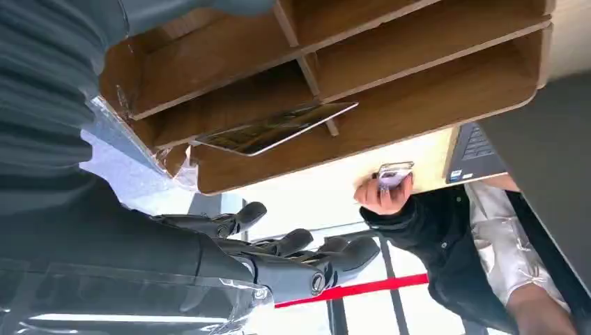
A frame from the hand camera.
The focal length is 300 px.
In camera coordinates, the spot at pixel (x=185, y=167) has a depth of 20.2cm.
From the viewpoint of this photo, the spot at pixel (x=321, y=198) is 61.2cm away.
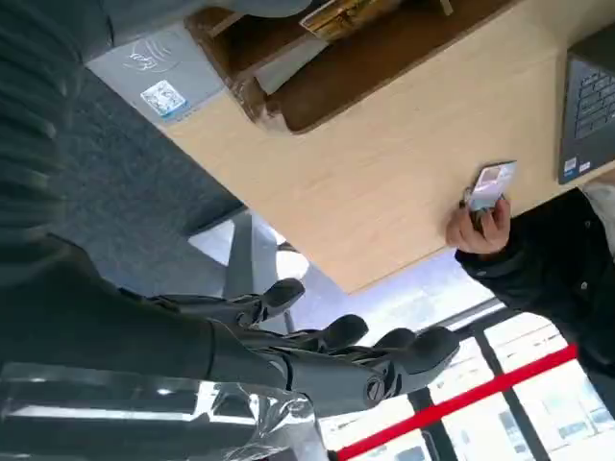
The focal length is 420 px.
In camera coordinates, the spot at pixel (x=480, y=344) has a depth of 324.6cm.
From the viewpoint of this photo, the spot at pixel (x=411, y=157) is 45.8cm away.
